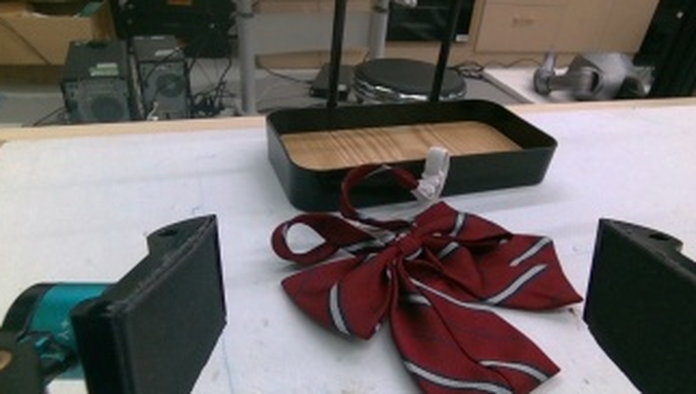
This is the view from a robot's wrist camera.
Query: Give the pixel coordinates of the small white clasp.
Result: 435,167
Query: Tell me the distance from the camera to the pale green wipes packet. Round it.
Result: I can't spot any pale green wipes packet.
